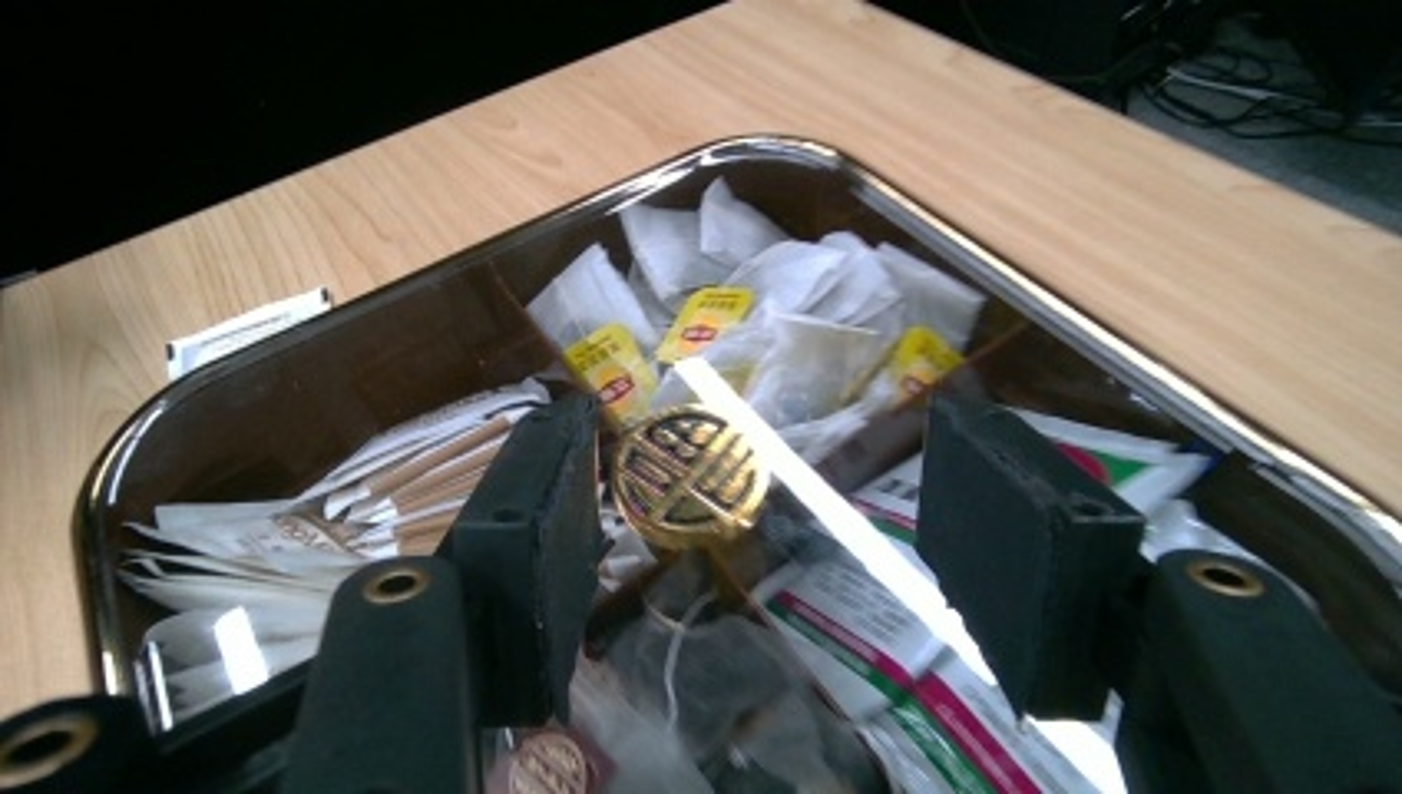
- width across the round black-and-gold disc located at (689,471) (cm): 3
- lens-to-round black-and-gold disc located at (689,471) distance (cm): 15
